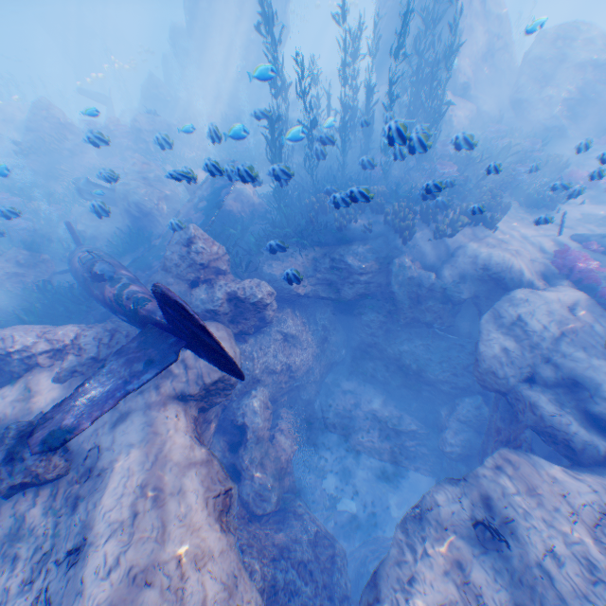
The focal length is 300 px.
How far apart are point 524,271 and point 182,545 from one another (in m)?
10.7

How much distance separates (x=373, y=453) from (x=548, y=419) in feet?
22.1

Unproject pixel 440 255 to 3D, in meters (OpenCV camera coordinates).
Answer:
(4.85, -1.68, 10.66)

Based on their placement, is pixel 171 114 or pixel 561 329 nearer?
pixel 561 329

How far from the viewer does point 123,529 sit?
14.5ft

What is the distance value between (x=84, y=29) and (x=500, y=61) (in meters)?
60.7

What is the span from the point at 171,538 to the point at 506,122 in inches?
986

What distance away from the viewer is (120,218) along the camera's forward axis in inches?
562

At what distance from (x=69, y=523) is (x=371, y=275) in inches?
386

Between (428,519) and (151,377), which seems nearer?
(151,377)

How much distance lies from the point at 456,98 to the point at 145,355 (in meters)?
22.2

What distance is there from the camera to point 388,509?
49.3 ft

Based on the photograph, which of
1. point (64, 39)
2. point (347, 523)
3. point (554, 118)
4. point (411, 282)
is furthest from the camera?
point (64, 39)

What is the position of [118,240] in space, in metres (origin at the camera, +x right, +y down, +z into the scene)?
(-8.03, -2.74, 13.20)

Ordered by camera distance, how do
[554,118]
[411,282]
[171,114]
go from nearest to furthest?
1. [411,282]
2. [554,118]
3. [171,114]

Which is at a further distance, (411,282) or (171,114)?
(171,114)

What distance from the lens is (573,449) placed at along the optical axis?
6.83 m

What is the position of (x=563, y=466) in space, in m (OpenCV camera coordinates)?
(5.73, 3.59, 6.66)

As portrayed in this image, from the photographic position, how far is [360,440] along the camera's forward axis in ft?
40.1

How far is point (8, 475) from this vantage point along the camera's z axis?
4.86m

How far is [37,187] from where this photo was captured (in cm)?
1697

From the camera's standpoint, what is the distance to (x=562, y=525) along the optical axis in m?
5.25

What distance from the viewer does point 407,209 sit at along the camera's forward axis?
11297 millimetres
